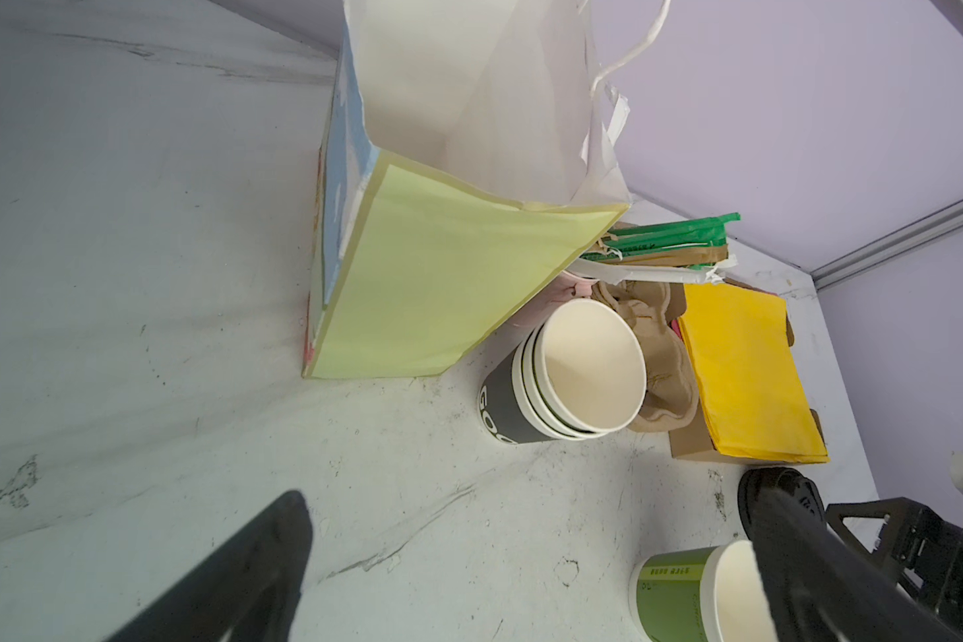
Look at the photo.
**After flipping this image so top swaps with bottom, is the cup near x=697, y=596 on the left or right?**
right

**If I rotate the picture 90 degrees clockwise, is the gripper below or above the cup near x=697, y=596?**
above

